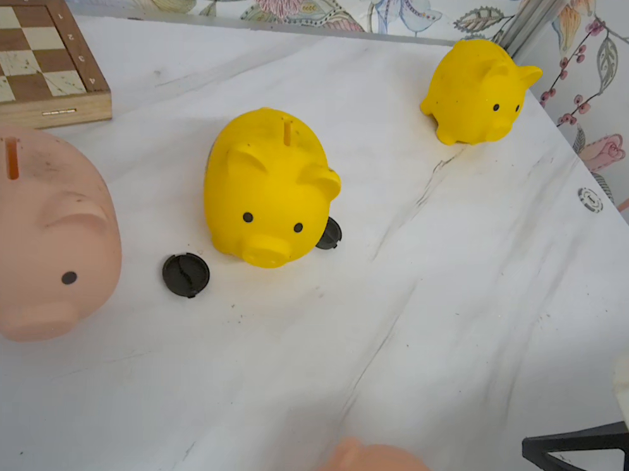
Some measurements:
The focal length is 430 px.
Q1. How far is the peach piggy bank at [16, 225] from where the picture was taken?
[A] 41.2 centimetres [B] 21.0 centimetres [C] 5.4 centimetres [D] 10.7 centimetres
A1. [B] 21.0 centimetres

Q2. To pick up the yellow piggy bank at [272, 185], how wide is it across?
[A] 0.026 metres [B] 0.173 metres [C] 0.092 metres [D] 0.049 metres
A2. [C] 0.092 metres

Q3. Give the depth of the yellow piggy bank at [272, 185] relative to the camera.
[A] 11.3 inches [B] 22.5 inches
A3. [A] 11.3 inches

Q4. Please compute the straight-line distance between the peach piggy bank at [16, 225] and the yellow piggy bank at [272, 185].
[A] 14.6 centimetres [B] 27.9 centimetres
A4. [A] 14.6 centimetres

